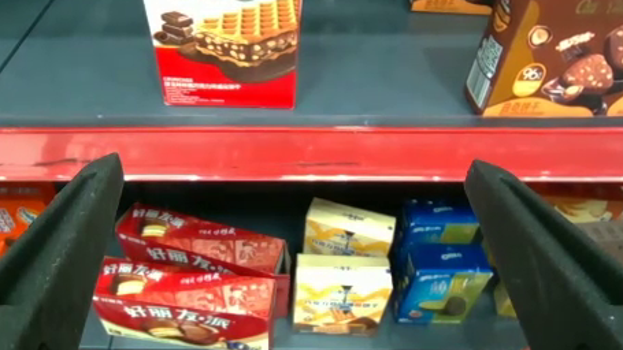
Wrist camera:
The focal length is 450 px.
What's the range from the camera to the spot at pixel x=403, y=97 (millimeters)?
386 mm
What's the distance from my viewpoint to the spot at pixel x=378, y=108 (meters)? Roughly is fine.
0.37 m
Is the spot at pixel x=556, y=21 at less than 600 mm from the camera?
yes
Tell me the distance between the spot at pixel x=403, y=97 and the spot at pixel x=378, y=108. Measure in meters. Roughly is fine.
0.03 m
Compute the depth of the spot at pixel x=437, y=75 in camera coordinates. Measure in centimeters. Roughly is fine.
41 cm
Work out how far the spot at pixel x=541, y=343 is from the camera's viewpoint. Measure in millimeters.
96 mm
